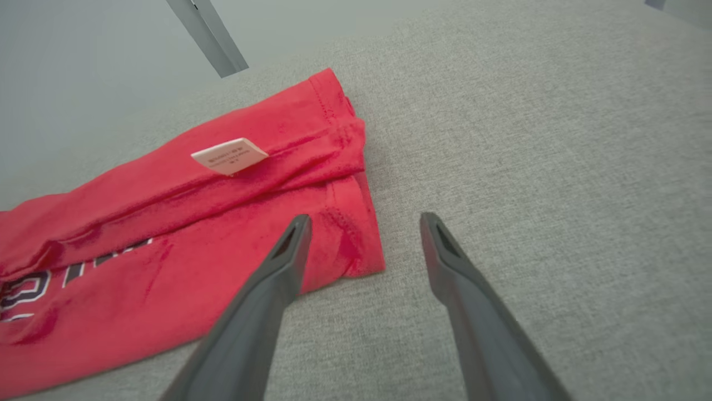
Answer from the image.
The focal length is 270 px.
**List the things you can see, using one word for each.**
Fabric, label, lettering, gripper, surface, strip

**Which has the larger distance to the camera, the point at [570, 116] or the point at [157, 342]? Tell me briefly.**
The point at [570, 116].

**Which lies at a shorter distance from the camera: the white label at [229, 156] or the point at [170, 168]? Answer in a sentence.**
The white label at [229, 156] is the nearer one.

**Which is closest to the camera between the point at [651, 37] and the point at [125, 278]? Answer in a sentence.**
The nearer one is the point at [125, 278].

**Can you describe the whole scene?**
A folded red cloth with some dark and white lettering lies on the left side of a grey textured surface, and a small white label rests on it. Two dark gripper fingers reach in from the bottom, and the right side of the surface is mostly empty. A plain pale grey area with a darker grey strip is visible at the top left.

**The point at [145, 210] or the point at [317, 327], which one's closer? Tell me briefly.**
Going with the point at [317, 327].

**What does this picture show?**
A folded piece of red fabric with a white label on top lies on a grey textured surface, with two dark gripper fingers in front.

